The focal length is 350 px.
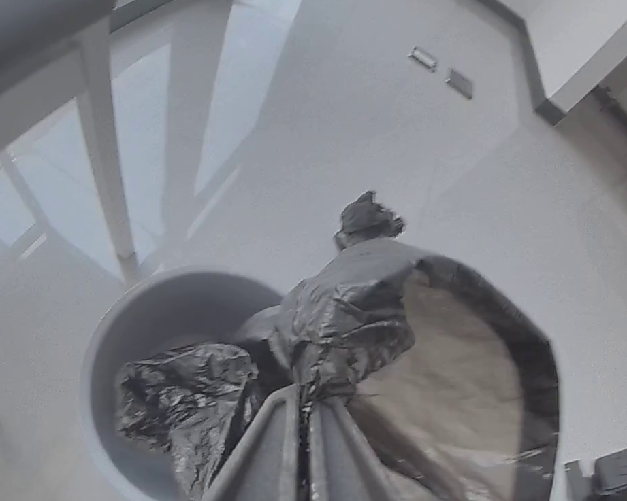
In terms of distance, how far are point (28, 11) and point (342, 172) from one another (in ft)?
2.243

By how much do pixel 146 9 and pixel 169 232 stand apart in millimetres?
669

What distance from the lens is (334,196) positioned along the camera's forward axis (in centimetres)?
73.8

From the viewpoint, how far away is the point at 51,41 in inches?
5.88

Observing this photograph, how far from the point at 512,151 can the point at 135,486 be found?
1336mm

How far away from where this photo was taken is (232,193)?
25.55 inches

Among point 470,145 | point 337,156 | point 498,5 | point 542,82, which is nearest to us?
point 337,156

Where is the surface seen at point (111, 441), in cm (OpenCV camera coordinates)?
(-15.6, 15.5, 23.7)

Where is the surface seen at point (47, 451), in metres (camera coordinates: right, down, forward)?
(-0.352, 0.285, 0.370)

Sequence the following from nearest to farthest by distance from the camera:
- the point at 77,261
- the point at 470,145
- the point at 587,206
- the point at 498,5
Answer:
1. the point at 77,261
2. the point at 470,145
3. the point at 587,206
4. the point at 498,5

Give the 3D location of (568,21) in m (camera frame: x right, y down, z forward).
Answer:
(1.374, -1.159, 1.378)

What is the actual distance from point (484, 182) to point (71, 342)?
3.463 ft

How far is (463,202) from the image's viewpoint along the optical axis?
2.919 feet

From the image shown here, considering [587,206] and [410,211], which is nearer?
[410,211]

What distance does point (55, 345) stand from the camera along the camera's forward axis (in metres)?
0.429

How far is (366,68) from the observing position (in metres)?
1.003

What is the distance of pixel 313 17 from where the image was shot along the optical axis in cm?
104.0

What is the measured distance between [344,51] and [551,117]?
1074mm

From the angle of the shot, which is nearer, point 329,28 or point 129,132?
point 129,132

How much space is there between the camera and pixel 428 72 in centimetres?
114.6

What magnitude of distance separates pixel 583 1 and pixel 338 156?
1.790 m

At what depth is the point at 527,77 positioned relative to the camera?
159.4cm

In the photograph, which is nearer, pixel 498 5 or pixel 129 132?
pixel 129 132
